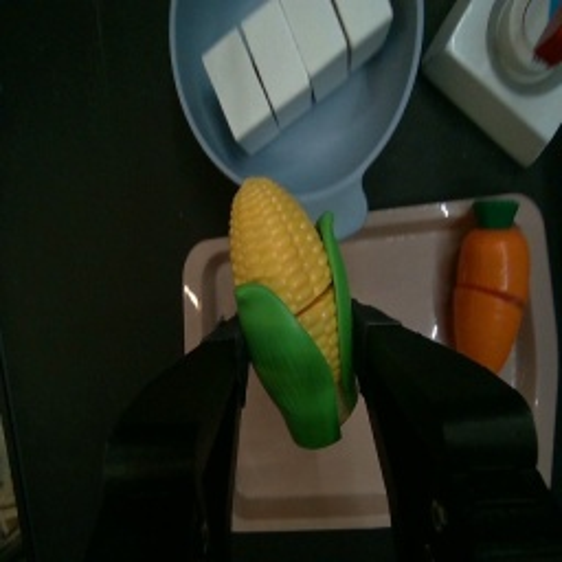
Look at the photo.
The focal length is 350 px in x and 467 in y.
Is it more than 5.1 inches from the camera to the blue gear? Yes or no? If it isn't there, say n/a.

n/a

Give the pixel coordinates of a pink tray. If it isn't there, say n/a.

column 361, row 479

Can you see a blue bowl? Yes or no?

yes

